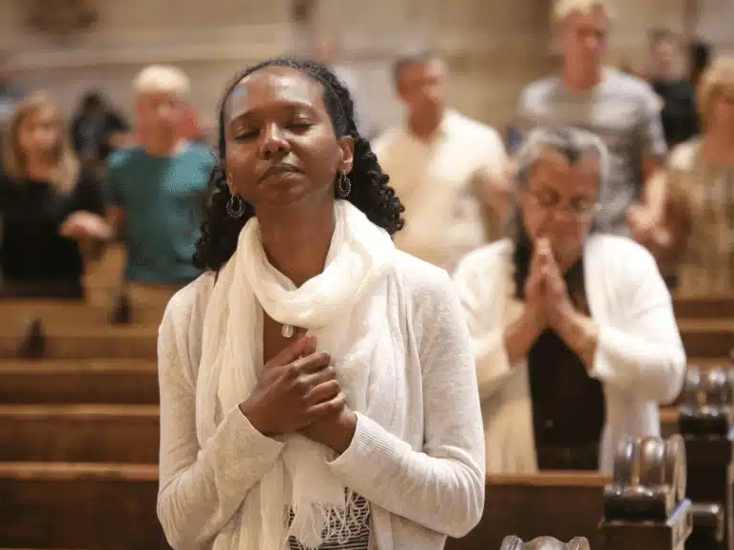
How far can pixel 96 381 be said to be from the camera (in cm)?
950

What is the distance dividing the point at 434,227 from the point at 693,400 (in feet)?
11.7

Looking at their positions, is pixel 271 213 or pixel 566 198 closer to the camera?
pixel 271 213

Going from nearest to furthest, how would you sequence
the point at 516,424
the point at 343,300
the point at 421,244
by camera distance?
1. the point at 343,300
2. the point at 516,424
3. the point at 421,244

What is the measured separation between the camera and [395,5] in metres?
23.7

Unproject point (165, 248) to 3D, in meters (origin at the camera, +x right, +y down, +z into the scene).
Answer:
(-0.75, -0.10, 10.82)

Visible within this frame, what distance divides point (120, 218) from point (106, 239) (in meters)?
0.35

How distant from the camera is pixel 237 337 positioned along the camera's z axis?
3.88m

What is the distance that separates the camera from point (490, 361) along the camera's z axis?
21.1ft

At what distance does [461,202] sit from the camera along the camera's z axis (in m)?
10.2

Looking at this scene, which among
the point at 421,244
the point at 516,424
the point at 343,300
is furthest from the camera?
the point at 421,244

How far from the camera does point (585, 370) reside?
6.59 metres

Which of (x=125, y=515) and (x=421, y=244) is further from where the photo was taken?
(x=421, y=244)

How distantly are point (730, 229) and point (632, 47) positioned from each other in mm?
11993

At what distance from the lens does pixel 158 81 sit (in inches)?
443

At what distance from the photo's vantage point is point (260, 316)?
12.8ft

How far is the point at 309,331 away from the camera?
12.6 ft

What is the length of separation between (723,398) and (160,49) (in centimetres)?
1836

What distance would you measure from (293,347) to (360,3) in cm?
2019

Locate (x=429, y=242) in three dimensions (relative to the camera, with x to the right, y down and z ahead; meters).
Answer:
(0.22, -0.11, 10.11)

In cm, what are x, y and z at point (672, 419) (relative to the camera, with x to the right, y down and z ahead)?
(84, 40, 795)

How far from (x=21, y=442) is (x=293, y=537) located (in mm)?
4545

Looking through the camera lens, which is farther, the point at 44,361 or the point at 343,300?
the point at 44,361
